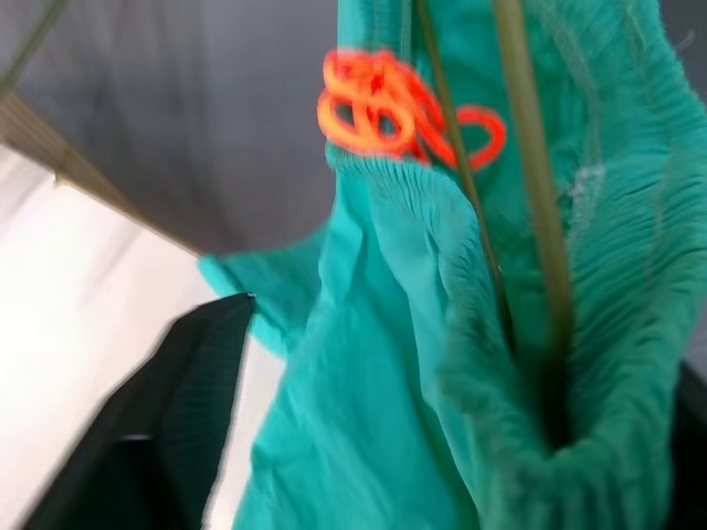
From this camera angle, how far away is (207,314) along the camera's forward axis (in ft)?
0.281

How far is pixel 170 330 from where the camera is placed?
0.266 ft

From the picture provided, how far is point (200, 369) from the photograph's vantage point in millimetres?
74
